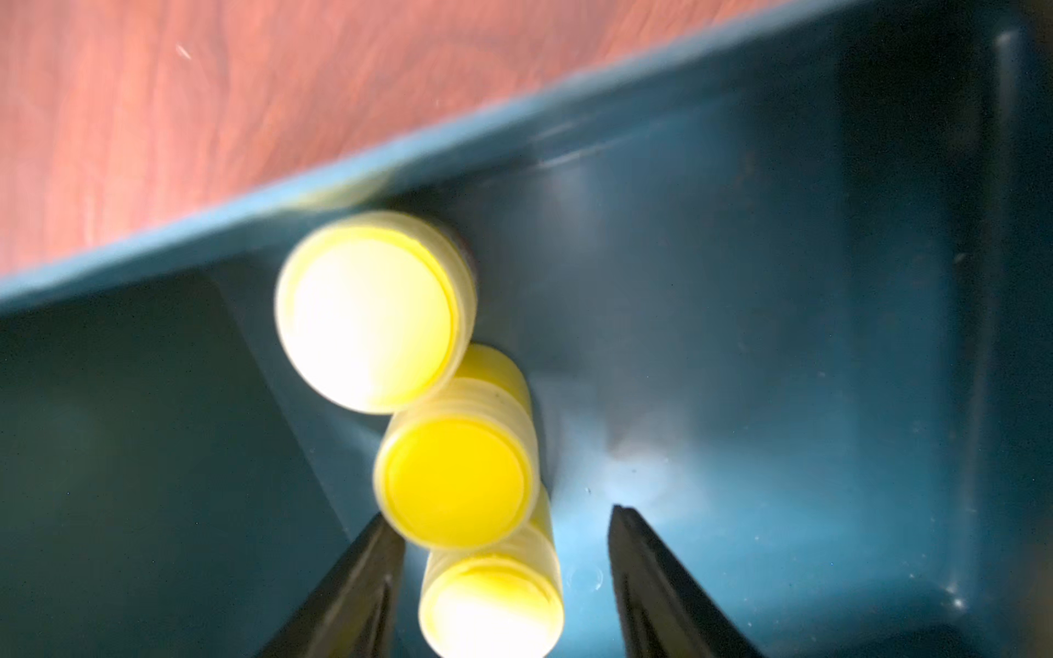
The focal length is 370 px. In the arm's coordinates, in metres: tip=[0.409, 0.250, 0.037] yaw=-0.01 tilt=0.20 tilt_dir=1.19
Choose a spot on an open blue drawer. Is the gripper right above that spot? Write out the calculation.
Open blue drawer: pixel (798, 284)
Where the gripper would land: (510, 533)
Error right in the image ≈ 0.079 m
Error up in the image ≈ 0.057 m
Image right, in the arm's axes = (cos(yaw), sin(yaw)) = (cos(-0.01), sin(-0.01)) = (1.000, -0.010)
Image up, in the arm's axes = (-sin(yaw), cos(yaw)) = (0.010, 1.000)
Move = error right · image right + error up · image up = 0.079 · (1.000, -0.010) + 0.057 · (0.010, 1.000) = (0.080, 0.056) m
New position = tip + move = (0.409, 0.250) + (0.080, 0.056) = (0.489, 0.306) m
Distance to move = √(0.080² + 0.056²) = 0.098 m
Lined up (within 0.02 m)? 0.098 ≥ 0.02, so no
